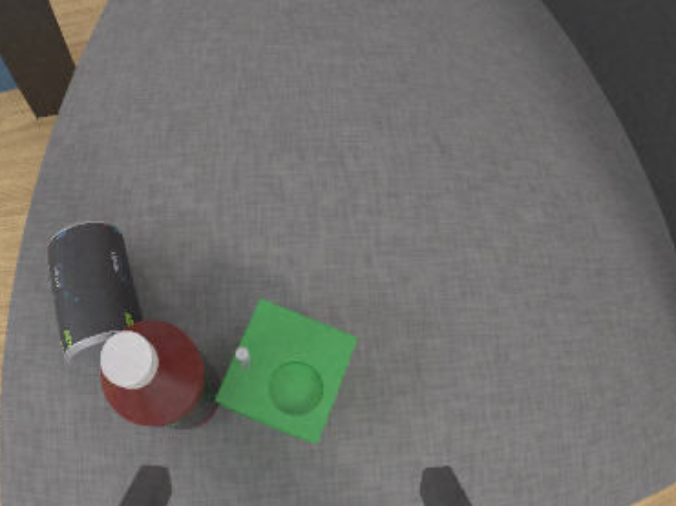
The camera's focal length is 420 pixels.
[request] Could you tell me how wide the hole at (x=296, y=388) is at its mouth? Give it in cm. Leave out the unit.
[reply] 3.7
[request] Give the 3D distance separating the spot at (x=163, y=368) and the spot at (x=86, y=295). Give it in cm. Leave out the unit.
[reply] 11.7
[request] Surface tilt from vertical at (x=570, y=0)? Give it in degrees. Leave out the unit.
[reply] 0
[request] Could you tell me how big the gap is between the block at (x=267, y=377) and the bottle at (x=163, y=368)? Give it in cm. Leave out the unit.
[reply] 0.8
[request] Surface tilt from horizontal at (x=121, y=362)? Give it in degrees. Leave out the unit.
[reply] 0
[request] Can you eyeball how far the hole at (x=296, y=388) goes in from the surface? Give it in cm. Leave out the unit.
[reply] 0.8
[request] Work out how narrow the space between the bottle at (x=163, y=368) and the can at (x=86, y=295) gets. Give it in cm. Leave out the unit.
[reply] 1.0
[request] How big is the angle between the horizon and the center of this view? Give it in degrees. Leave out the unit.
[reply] 63
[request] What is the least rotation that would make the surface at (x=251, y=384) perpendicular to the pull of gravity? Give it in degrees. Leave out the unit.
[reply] 0
